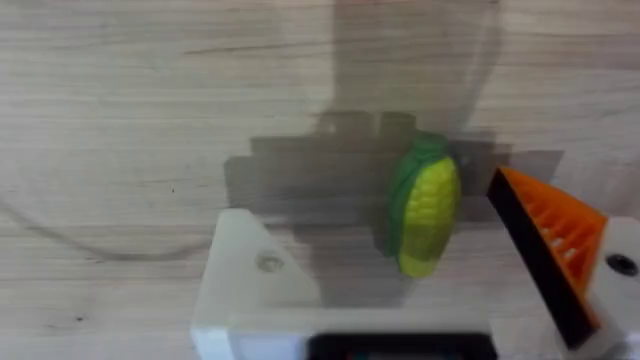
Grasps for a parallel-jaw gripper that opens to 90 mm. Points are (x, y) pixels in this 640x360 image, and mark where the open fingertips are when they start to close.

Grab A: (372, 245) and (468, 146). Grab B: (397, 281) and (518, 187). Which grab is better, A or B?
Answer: A

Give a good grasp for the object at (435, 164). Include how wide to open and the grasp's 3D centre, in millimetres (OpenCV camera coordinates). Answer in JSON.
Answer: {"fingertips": [[362, 191], [458, 210]], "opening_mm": 57, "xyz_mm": [51, 9, 197]}

